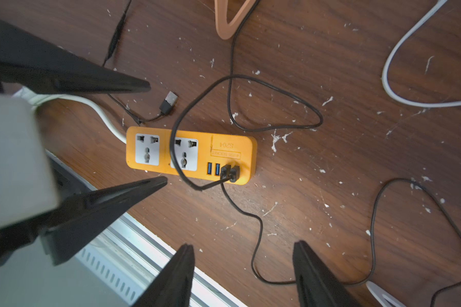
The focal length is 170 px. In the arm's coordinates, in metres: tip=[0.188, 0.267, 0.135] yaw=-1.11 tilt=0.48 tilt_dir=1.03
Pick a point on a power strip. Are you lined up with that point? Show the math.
Power strip: pixel (205, 151)
Going straight down, the gripper lands at: (261, 192)
Error right in the picture ≈ -0.058 m
Error up in the picture ≈ 0.047 m
Picture right, in the arm's axes = (cos(yaw), sin(yaw)) = (cos(-1.11), sin(-1.11)) = (0.445, -0.896)
Picture up, in the arm's axes = (-sin(yaw), cos(yaw)) = (0.896, 0.445)
Move = error right × picture right + error up × picture up = -0.058 × (0.445, -0.896) + 0.047 × (0.896, 0.445) = (0.016, 0.073) m
Goal = tip + move = (0.188, 0.267) + (0.016, 0.073) = (0.204, 0.340) m
Length of the move = √(0.016² + 0.073²) = 0.075 m
Lined up (within 0.02 m)? 0.075 ≥ 0.02, so no
